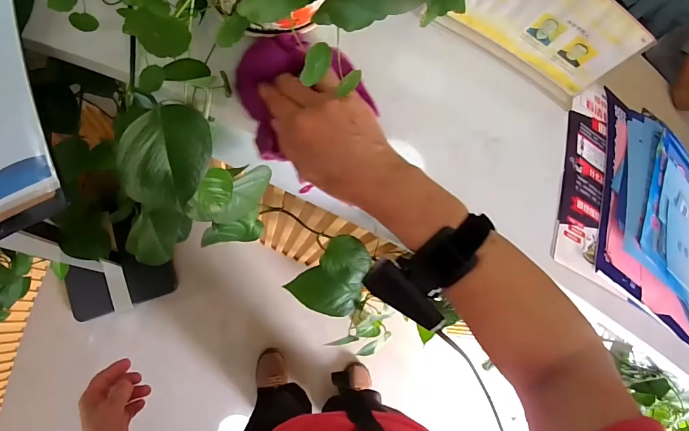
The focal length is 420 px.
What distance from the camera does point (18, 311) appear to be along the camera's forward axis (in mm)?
998

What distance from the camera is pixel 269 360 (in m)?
1.113

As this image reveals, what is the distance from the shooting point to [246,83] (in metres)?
0.351

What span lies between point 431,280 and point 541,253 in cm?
15.8

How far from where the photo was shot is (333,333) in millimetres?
1183

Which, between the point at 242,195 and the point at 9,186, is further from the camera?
the point at 242,195

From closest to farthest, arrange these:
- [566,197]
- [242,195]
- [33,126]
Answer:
[33,126]
[566,197]
[242,195]

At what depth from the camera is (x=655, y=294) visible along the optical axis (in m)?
0.414

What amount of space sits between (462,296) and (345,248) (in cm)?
34.7

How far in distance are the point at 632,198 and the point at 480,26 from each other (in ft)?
0.886

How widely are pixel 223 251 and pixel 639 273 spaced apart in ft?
3.399

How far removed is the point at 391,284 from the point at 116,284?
1029 mm

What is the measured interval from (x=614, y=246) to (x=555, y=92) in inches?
7.49

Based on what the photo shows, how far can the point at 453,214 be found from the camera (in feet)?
0.985

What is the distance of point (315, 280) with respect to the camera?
25.24 inches

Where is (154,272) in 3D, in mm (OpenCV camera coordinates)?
(-545, 153, 1103)

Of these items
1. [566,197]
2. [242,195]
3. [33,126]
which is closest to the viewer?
[33,126]

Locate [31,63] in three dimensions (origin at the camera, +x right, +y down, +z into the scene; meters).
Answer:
(-0.349, -0.188, 0.355)

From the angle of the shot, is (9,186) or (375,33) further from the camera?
(375,33)

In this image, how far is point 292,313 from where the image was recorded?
3.851ft

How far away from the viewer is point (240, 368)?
3.834ft

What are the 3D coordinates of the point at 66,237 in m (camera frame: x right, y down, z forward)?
(-0.576, 0.030, 0.730)
